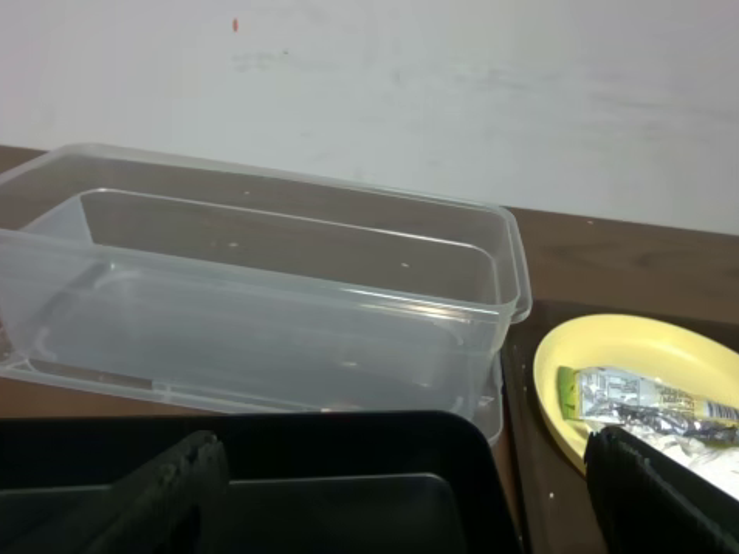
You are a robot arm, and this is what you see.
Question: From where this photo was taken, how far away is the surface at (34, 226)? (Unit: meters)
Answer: 0.34

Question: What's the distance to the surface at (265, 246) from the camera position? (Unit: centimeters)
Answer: 41

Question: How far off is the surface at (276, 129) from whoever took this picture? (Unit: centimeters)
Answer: 57

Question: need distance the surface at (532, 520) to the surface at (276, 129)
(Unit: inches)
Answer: 19

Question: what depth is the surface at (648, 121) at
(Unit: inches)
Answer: 21

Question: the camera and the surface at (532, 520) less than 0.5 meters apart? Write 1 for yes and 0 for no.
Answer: 1

